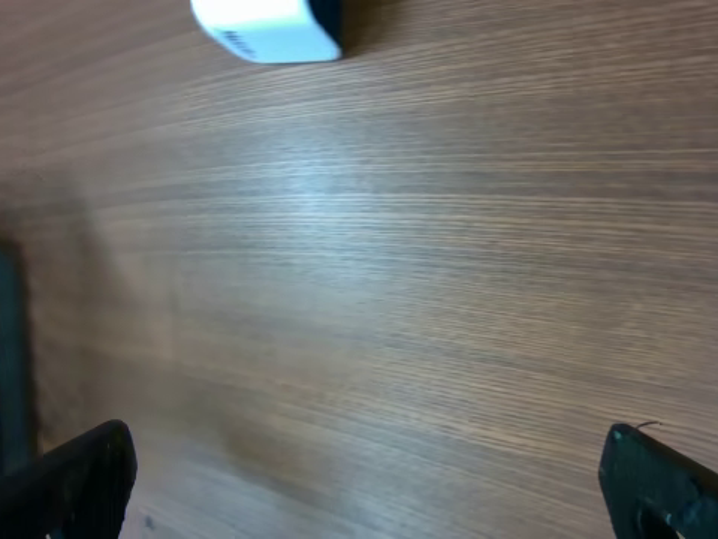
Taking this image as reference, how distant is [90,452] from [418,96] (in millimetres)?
277

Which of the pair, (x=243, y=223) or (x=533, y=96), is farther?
(x=243, y=223)

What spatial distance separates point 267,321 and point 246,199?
0.096 metres

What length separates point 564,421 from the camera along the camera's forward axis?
0.890 ft

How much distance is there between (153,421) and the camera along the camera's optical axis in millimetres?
453

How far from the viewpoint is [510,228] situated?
0.923 feet

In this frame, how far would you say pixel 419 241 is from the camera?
31.1 centimetres

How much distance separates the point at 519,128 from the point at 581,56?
0.048m

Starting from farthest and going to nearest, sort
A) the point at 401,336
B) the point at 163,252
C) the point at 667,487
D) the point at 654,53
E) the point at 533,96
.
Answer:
1. the point at 163,252
2. the point at 401,336
3. the point at 533,96
4. the point at 654,53
5. the point at 667,487

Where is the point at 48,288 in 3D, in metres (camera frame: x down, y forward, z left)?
(0.020, 0.530, 0.337)

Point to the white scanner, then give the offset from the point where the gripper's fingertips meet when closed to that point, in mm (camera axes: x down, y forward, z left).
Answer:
(268, 27), offset (-184, 205, 58)

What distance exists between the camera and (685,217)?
0.238 m

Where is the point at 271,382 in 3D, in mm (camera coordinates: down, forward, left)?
(88, 378, 68)

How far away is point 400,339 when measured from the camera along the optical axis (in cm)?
32.1

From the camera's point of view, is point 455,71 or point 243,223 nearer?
point 455,71

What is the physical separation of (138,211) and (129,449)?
0.396 metres

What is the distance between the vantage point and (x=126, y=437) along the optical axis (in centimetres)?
9.6

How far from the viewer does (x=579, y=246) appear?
0.263m
